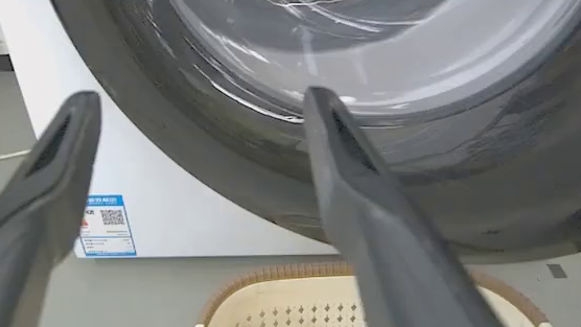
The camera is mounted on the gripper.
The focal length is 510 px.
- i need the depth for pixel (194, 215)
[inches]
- 24.0 in
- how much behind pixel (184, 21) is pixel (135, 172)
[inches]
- 4.6 in
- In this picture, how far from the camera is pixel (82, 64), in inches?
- 18.2 in
